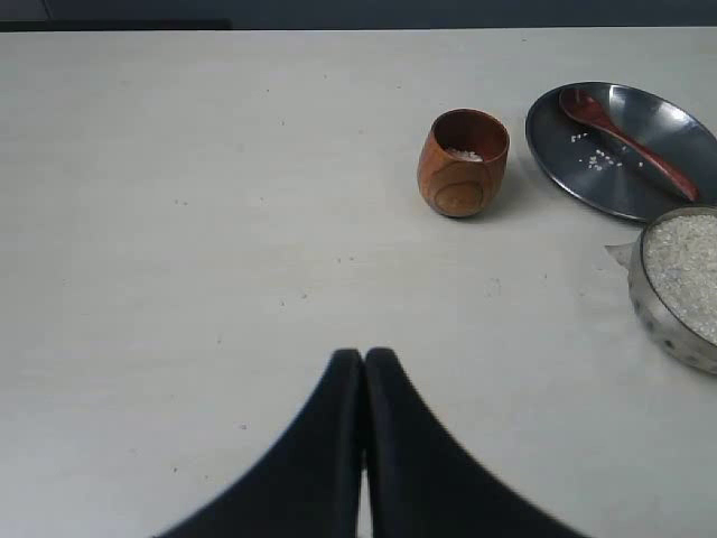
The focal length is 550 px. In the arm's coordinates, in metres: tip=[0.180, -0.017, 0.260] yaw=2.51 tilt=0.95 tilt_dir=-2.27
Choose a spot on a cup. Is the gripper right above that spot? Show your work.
Cup: pixel (459, 184)
Spot straight below the gripper: (314, 537)
Gap right in the picture ≈ 0.106 m
Gap up in the picture ≈ 0.255 m
Picture right, in the arm's axes = (cos(yaw), sin(yaw)) = (cos(2.51), sin(2.51)) = (-0.807, 0.590)
Picture up, in the arm's axes = (-sin(yaw), cos(yaw)) = (-0.590, -0.807)
Move = gap right × picture right + gap up × picture up = 0.106 × (-0.807, 0.590) + 0.255 × (-0.590, -0.807) = (-0.236, -0.143) m
Target = tip + move = (0.180, -0.017) + (-0.236, -0.143) = (-0.056, -0.160) m
Distance to move = √((-0.236)² + (-0.143)²) = 0.276 m
Lined up (within 0.02 m)? 0.276 ≥ 0.02, so no
